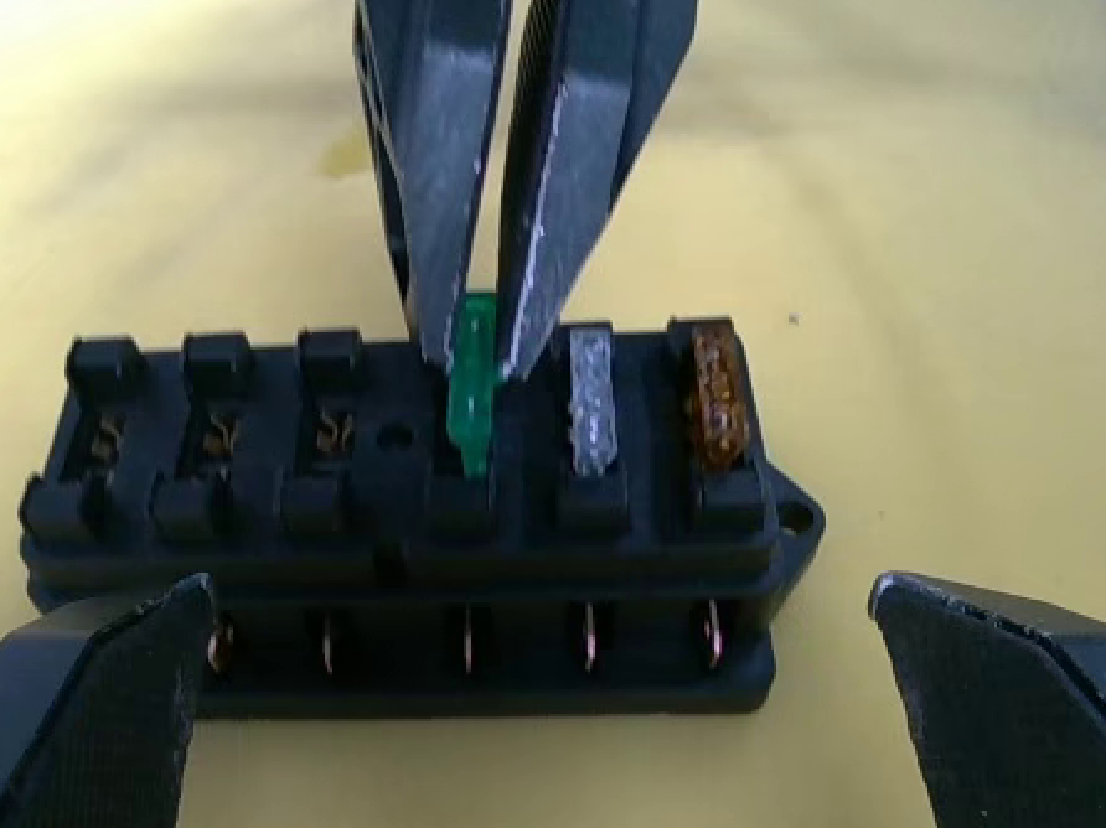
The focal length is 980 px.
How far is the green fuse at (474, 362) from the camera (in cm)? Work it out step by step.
Actual size ≈ 2.0 cm
Edge pixels: (465, 472), (481, 291)
Apparent size = √((481 − 465)² + (472 − 291)²) = 182 px
Depth = focal length × actual size / apparent size = 980 × 2.0 / 182 = 10.8 cm
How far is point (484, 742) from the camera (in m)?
0.13
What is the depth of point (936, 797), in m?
0.09
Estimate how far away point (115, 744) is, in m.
0.08
